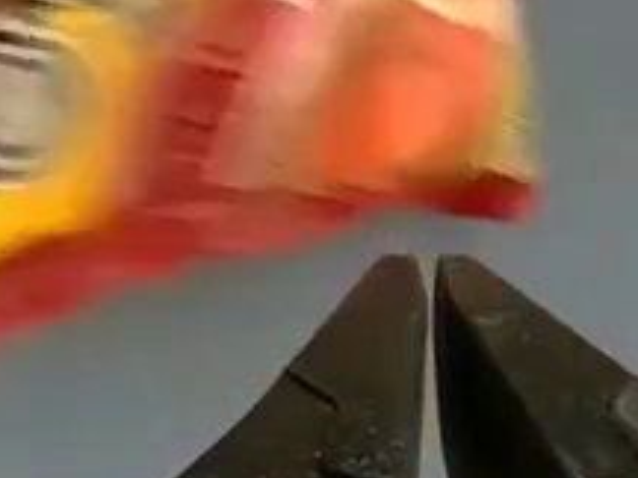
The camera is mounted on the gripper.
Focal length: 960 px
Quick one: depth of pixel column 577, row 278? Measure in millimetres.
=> 188 millimetres.
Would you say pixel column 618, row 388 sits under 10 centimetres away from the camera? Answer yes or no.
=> Yes.
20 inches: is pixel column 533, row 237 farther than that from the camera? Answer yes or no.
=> No.
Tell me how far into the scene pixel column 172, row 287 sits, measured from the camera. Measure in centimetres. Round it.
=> 19 centimetres.
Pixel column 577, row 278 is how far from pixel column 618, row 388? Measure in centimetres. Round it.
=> 12 centimetres.
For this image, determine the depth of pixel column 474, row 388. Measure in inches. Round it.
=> 3 inches.
